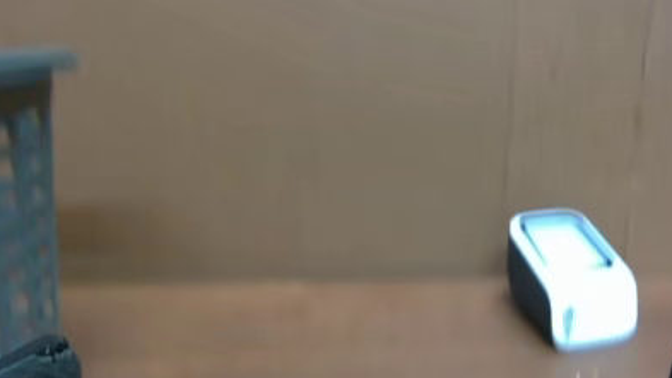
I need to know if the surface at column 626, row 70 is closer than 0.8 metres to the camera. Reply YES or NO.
YES.
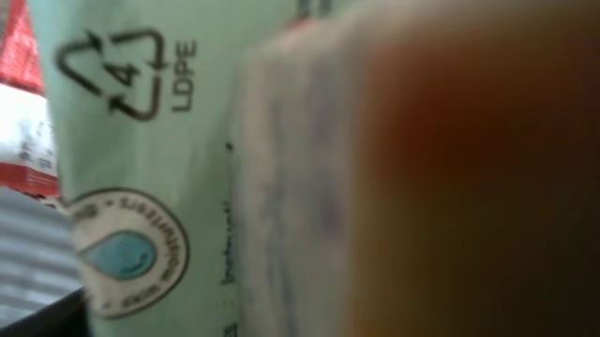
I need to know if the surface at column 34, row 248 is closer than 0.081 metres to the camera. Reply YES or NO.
NO.
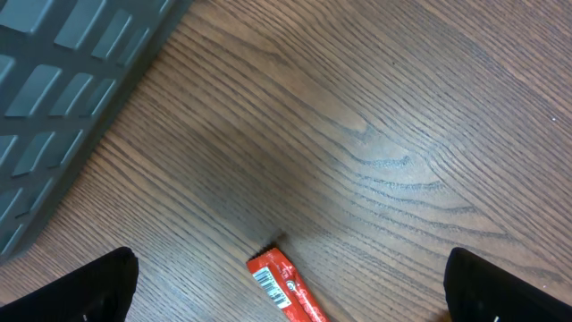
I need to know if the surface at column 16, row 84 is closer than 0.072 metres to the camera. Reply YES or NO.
NO.
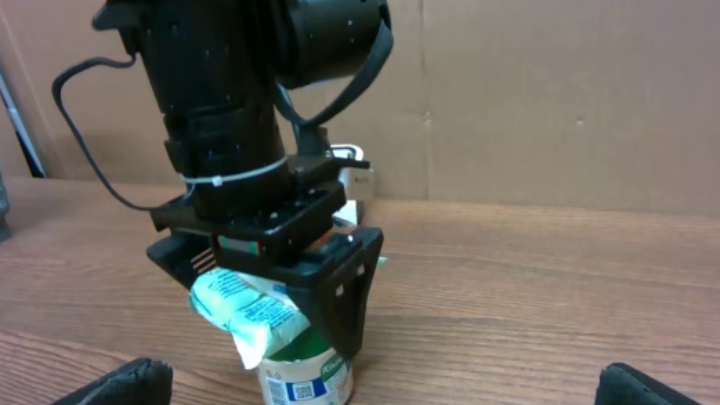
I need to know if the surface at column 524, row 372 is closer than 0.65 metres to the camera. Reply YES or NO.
YES.
